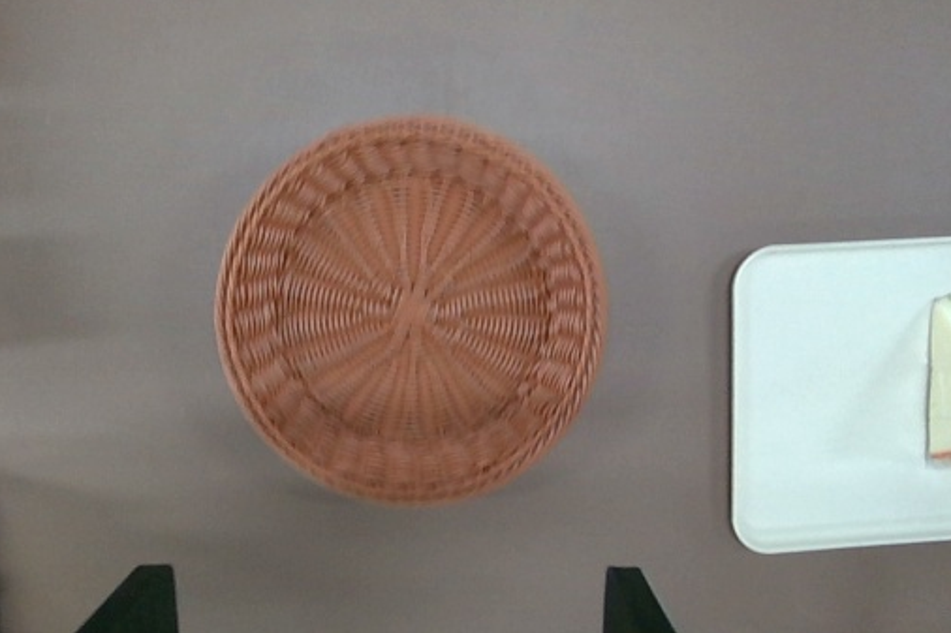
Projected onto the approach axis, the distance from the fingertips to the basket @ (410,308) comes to 43.1 cm.
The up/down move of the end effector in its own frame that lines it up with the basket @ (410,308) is 1.0 cm up.
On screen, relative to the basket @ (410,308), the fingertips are lower.
